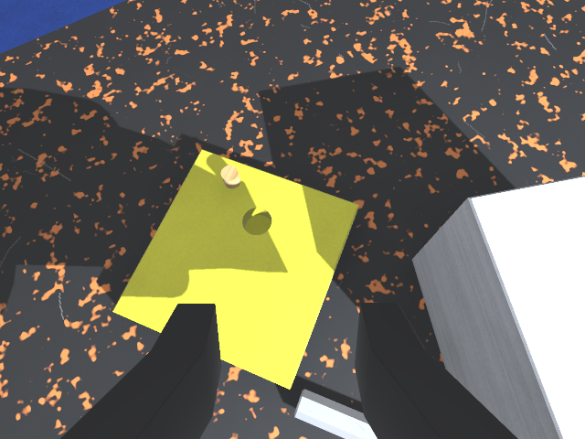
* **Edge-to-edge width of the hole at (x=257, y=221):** 1.1 centimeters
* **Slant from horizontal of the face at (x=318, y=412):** 0°
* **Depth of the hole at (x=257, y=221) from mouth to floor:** 0.7 centimeters
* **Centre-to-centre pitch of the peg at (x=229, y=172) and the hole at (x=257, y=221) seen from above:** 1.9 centimeters
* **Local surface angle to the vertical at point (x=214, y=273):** 90°
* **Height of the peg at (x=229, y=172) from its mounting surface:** 0.7 centimeters
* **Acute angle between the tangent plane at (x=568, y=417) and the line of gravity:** 90°
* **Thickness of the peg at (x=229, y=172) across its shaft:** 0.6 centimeters
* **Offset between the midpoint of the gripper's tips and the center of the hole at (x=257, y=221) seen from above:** 4.6 centimeters
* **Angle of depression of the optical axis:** 69°
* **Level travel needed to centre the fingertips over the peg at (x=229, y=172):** 6.5 centimeters
